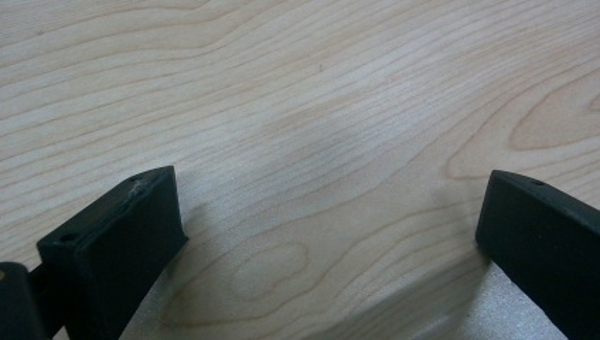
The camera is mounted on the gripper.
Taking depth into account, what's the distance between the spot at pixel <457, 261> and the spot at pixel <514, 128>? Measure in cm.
5.7cm
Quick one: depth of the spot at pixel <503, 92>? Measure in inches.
4.7in
